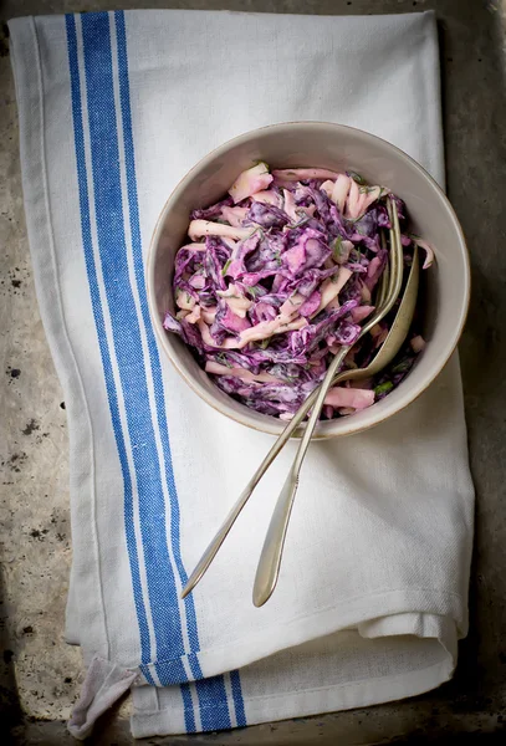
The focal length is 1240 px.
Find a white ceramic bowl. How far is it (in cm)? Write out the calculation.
Position in the image: (330, 157)
Edges: (163, 209), (469, 289)
Size in pixels = sqrt((469 - 163)^2 + (289 - 209)^2) = 316 px
True size ≈ 15.5 cm
Depth = focal length * true size / size in pixels = 1240 * 15.5 / 316 = 60.8 cm
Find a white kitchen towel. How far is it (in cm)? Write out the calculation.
Position in the image: (179, 444)
Edges: (164, 11), (279, 718)
Size in pixels = sqrt((279 - 164)^2 + (718 - 11)^2) = 716 px
True size ≈ 39.4 cm
Depth = focal length * true size / size in pixels = 1240 * 39.4 / 716 = 68.2 cm
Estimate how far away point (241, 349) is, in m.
0.61
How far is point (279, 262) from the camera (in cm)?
59.1
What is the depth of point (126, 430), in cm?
68.7
